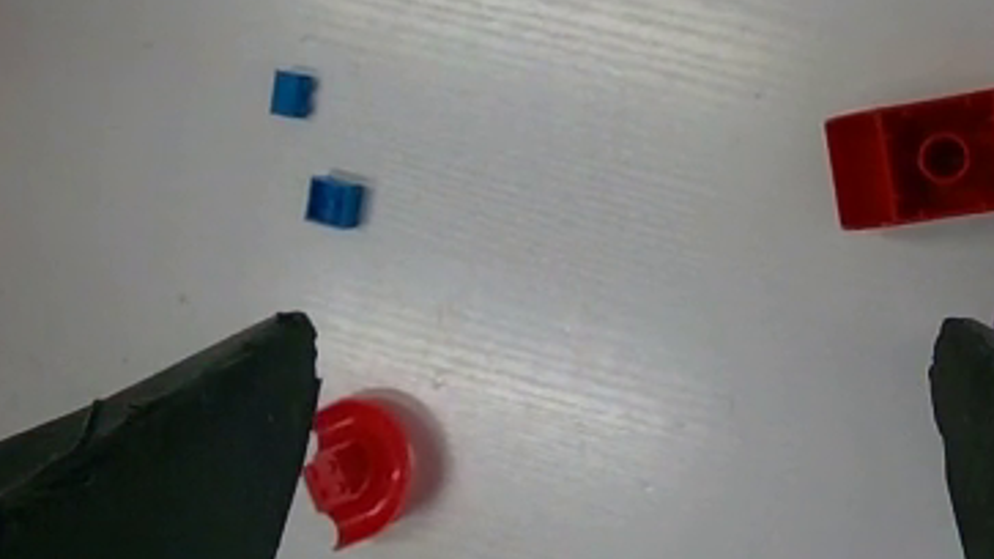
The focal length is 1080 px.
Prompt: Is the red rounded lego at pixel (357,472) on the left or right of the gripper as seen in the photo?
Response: Left.

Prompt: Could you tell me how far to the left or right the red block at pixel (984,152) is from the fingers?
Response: Right 9 centimeters.

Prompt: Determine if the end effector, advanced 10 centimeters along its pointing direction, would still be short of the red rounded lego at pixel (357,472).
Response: No.

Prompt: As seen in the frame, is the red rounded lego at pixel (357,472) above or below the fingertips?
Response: Below.

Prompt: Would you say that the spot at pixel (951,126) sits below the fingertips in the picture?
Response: No.

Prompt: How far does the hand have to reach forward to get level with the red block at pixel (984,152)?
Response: About 11 centimeters.

